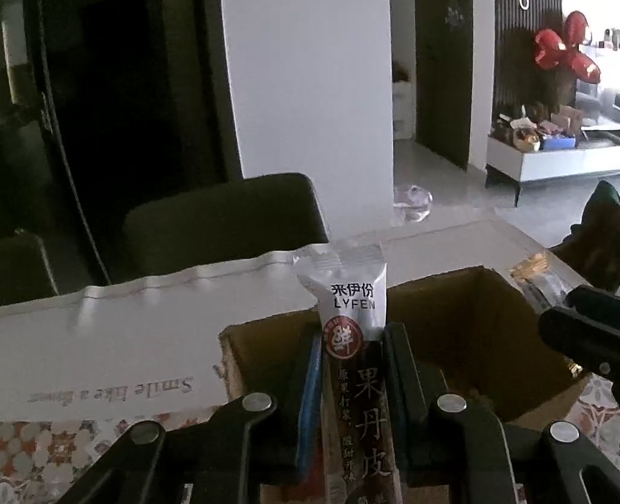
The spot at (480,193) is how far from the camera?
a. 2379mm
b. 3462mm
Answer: a. 2379mm
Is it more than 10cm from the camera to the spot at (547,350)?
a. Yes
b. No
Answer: a. Yes
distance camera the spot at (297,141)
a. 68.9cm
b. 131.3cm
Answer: b. 131.3cm
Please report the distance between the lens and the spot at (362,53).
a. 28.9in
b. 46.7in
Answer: b. 46.7in
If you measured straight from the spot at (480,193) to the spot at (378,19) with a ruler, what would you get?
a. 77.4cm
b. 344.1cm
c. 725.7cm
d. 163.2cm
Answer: d. 163.2cm
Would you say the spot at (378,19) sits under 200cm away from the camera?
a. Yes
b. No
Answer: a. Yes
